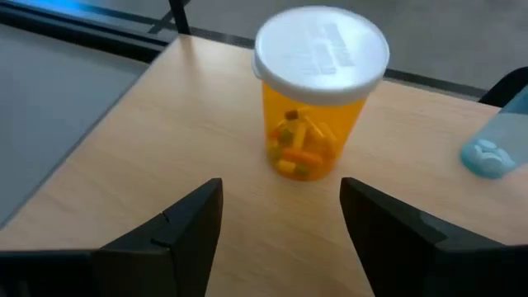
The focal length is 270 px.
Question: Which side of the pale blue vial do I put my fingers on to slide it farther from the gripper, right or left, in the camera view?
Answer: left

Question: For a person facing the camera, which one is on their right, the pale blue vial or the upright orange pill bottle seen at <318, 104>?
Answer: the upright orange pill bottle

